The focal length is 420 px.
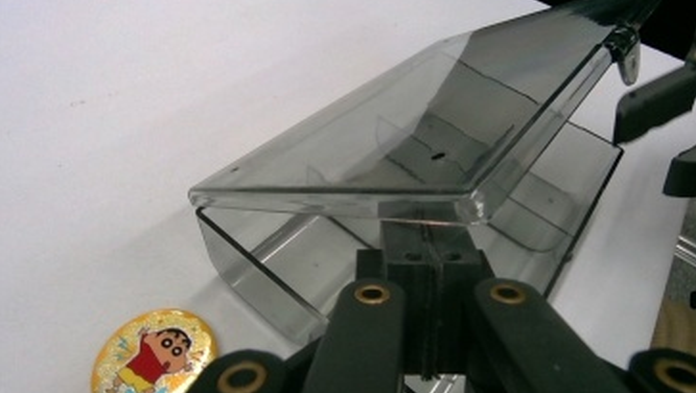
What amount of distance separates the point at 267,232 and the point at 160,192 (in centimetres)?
6.1

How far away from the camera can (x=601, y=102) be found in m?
0.326

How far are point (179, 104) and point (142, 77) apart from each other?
0.037 meters

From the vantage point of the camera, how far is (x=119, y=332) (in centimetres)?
16.7

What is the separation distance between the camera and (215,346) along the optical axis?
169 millimetres

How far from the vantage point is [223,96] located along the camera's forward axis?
10.92 inches

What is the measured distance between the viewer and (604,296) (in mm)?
206

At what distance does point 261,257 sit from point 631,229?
21.5cm

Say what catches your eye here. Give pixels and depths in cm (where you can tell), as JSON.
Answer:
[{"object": "box wall", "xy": [255, 261]}, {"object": "round cartoon badge", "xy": [150, 367], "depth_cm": 15.9}]

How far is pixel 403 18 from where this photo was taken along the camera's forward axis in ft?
1.256

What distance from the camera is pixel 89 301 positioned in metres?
0.179

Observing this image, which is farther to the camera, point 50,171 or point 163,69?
point 163,69

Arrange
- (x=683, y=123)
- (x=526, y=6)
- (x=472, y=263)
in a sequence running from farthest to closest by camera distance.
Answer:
(x=526, y=6)
(x=683, y=123)
(x=472, y=263)

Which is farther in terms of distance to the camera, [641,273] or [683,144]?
[683,144]

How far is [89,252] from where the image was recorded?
0.194m

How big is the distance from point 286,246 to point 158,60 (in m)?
0.178

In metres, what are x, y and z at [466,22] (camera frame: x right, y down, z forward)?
(0.114, -0.167, 0.393)

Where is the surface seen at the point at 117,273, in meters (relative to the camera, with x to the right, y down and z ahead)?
(-0.101, 0.034, 0.189)
